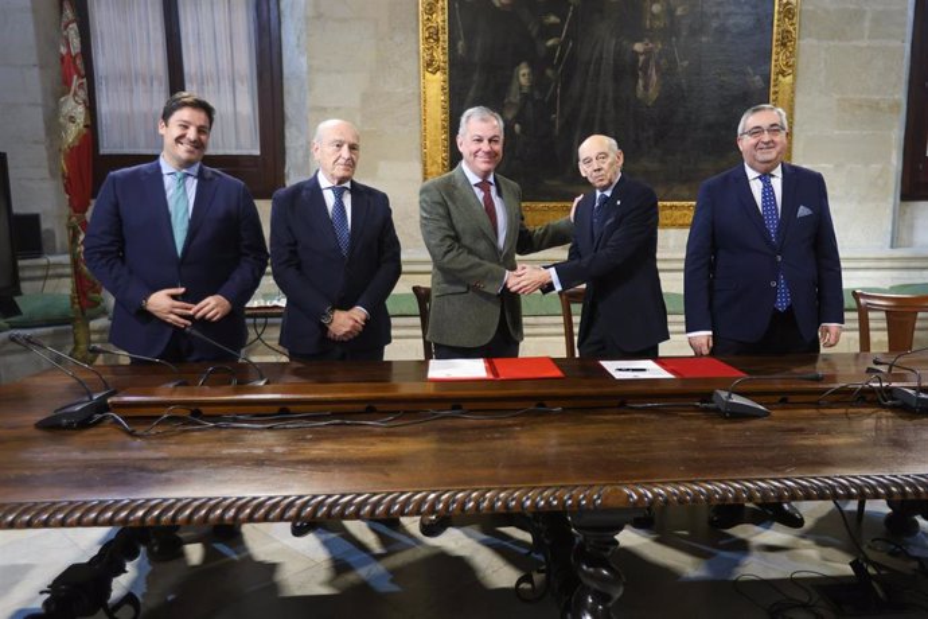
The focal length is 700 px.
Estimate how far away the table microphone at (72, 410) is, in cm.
164.8
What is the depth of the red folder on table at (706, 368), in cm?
212.7
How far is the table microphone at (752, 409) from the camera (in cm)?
169.5
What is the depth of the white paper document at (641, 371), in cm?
211.0
